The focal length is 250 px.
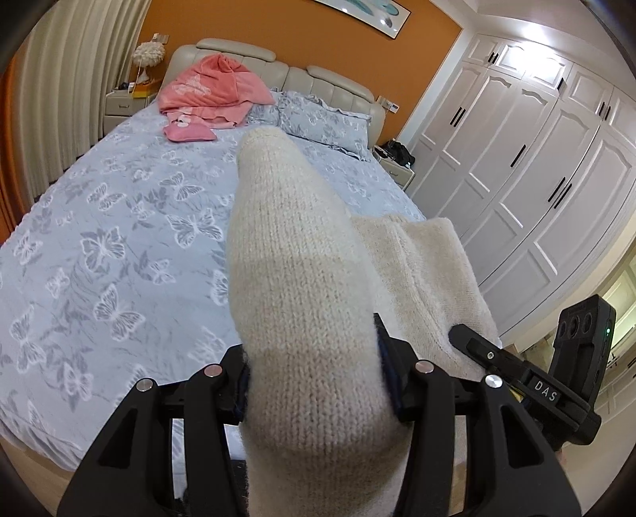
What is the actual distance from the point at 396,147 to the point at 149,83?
236.7cm

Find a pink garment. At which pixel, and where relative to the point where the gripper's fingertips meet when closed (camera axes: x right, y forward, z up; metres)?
(214, 90), offset (-0.596, 0.950, 1.016)

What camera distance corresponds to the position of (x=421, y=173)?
2.20 metres

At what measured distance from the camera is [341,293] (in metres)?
0.09

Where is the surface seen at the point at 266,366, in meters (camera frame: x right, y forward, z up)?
(-0.017, 0.074, -0.036)

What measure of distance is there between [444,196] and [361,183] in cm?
109.7

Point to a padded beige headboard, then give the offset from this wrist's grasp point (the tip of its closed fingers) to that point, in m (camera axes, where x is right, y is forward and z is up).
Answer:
[329,81], offset (0.098, 1.443, 1.448)

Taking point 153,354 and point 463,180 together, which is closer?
point 153,354

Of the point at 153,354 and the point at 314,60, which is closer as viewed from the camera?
the point at 153,354

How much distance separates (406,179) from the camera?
7.350 ft

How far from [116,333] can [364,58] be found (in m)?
2.40

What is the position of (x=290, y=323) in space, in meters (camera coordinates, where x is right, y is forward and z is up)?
(-0.009, 0.078, -0.021)

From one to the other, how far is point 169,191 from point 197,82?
3.290 feet

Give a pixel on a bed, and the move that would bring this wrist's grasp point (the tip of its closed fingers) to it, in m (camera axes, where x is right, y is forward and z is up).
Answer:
(119, 247), offset (-0.453, 0.292, 0.062)

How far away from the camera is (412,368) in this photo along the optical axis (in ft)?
0.24

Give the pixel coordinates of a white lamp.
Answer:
(148, 54)

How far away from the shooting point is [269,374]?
7.3cm

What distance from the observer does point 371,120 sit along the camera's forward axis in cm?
178.1

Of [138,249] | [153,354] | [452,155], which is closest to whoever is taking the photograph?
[153,354]

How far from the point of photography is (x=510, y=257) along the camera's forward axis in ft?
4.19

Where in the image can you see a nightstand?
[123, 103]

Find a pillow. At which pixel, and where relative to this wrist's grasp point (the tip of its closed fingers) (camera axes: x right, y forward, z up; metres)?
(322, 119), offset (0.032, 1.316, 0.968)

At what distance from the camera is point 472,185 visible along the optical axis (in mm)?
1614
